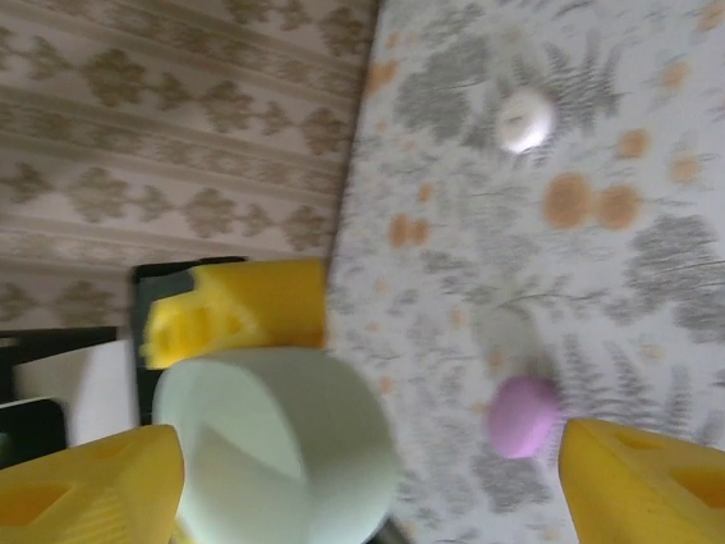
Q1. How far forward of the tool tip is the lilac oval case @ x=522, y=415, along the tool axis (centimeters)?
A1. 18.4 centimeters

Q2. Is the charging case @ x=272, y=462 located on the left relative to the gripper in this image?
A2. Yes

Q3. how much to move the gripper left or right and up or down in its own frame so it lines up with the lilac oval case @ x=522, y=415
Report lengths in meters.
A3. Right 0.104 meters; down 0.163 meters

